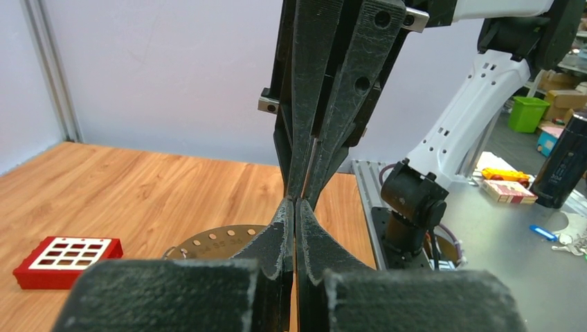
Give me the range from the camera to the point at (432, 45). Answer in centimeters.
65.5 cm

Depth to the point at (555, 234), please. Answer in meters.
0.596 m

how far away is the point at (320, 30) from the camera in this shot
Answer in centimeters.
14.5 cm

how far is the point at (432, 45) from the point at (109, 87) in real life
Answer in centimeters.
75.8 cm

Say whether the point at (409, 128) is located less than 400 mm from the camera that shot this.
nope

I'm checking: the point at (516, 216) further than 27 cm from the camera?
yep

